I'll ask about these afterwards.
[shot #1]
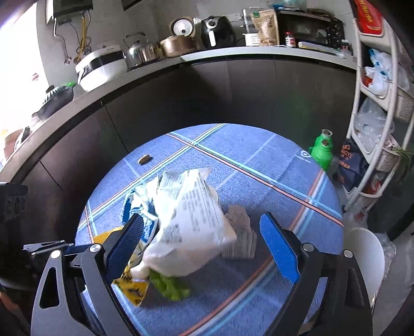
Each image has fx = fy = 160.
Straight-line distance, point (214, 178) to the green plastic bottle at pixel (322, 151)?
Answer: About 691mm apart.
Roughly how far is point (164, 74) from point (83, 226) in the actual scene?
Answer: Roughly 896mm.
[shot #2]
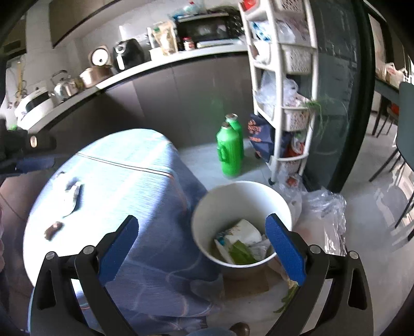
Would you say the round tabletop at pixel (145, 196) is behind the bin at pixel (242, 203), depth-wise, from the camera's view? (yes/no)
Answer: No.
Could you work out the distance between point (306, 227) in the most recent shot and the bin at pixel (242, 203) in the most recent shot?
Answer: Somewhere around 385mm.
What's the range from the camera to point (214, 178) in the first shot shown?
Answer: Somewhere near 314mm.
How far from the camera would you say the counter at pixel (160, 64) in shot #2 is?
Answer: Looks like 859mm.
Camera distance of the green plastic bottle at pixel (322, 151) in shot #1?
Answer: It's 646mm away.
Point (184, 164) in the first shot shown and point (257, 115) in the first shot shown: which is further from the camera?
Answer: My answer is point (257, 115) in the first shot shown.
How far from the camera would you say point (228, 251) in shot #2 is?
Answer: 359mm or so.
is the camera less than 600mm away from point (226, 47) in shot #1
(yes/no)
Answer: No.
